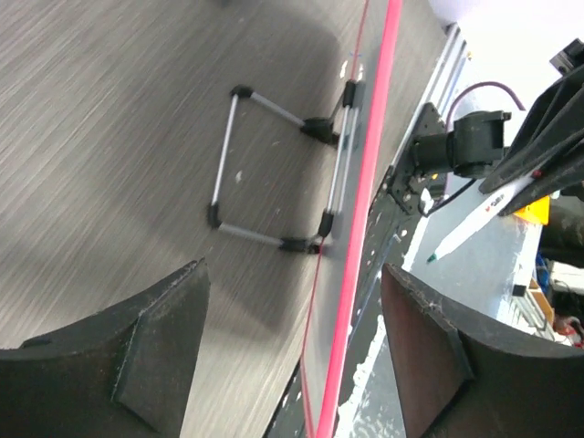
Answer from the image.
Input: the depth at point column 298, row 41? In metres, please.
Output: 0.482 m
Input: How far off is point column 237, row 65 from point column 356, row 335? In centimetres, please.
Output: 36.8 cm
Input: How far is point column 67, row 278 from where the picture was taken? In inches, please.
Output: 12.3 in
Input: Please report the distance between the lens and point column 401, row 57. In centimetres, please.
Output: 62.7 cm
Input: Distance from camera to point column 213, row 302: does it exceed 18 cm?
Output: Yes
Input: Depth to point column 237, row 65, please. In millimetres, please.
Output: 423 mm
